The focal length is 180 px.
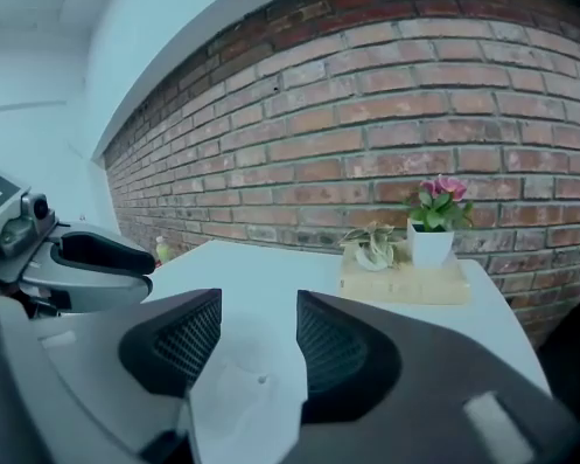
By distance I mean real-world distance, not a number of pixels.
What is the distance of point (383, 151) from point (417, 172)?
0.272ft

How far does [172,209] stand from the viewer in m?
0.715

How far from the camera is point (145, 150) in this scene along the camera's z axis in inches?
26.68

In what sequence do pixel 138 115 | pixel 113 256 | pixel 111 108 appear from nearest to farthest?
pixel 113 256 < pixel 111 108 < pixel 138 115

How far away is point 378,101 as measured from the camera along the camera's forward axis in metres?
0.293

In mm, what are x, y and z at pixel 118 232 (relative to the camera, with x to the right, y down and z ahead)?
(-1770, 63, 1335)

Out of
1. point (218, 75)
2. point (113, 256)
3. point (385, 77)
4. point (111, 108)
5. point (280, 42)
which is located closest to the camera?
point (113, 256)

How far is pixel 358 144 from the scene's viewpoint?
13.58 inches

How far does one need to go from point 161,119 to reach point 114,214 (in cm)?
146.6

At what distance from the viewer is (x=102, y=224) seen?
3.892 feet

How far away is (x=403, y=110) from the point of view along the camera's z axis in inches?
11.15

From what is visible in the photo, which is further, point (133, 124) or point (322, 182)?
point (133, 124)

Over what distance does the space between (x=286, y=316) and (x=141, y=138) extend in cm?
108.0

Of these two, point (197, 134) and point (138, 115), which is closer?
point (197, 134)

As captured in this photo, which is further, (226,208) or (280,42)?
(226,208)

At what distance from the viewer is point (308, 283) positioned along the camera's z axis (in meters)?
0.363

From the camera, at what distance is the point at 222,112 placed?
0.436m

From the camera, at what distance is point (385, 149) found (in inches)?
12.91

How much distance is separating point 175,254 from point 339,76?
40.19 inches

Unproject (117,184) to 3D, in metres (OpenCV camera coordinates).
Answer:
(-1.438, -0.360, 1.018)

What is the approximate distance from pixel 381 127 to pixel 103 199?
220.7 centimetres

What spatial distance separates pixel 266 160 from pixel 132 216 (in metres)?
1.256

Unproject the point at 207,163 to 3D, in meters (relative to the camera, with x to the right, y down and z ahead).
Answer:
(-0.282, -0.234, 0.528)
